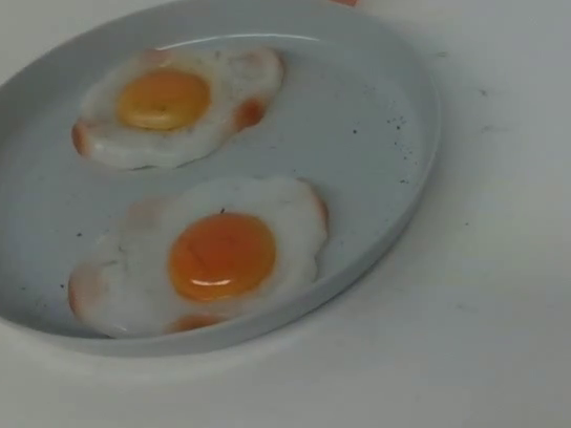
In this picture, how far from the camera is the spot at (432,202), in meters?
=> It's 0.330 m away.
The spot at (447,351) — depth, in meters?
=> Estimated at 0.285 m.
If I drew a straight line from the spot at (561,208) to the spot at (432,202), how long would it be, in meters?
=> About 0.044 m.
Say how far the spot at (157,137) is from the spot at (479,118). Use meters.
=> roughly 0.123 m
